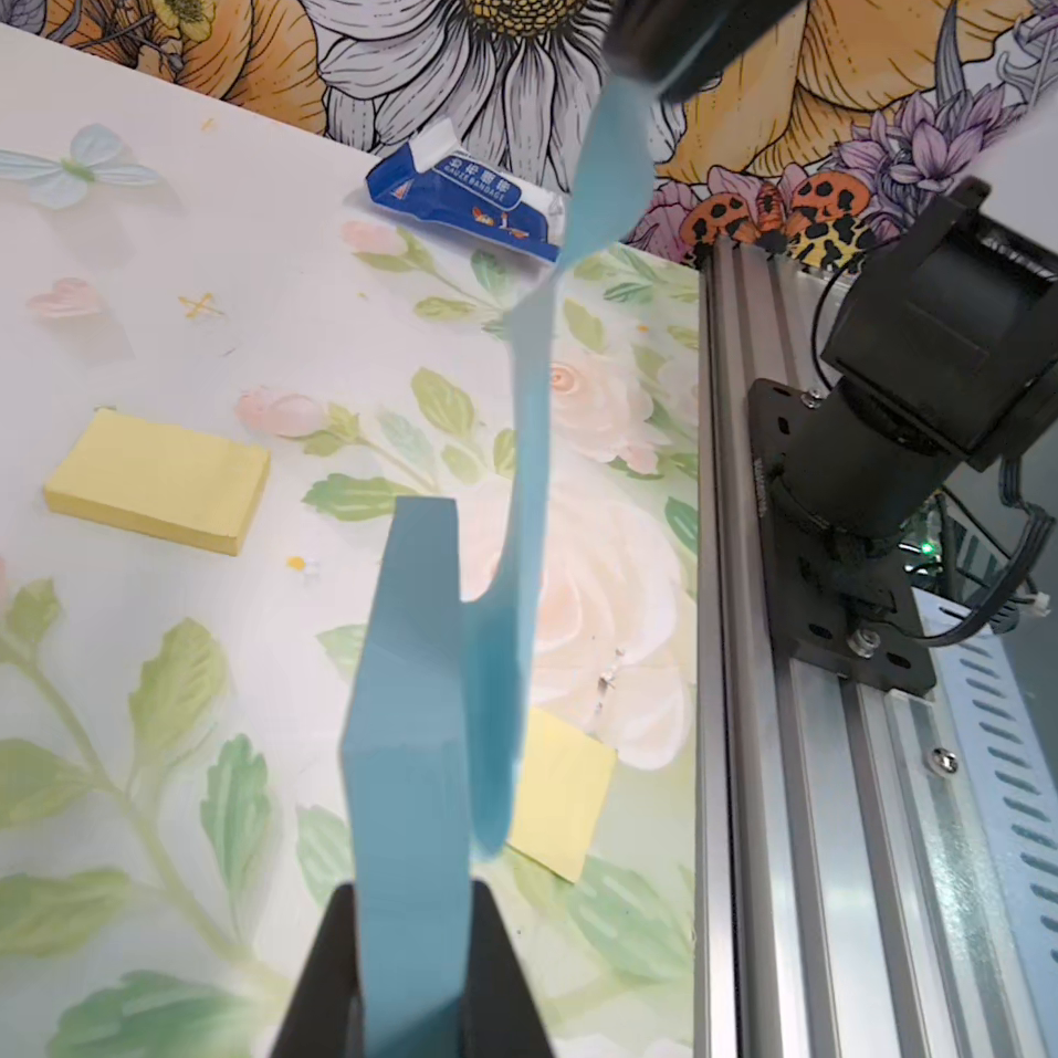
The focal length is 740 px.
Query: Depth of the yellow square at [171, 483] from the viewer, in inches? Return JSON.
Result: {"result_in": 12.1}
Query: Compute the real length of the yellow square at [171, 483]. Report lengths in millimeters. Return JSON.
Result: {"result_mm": 79}
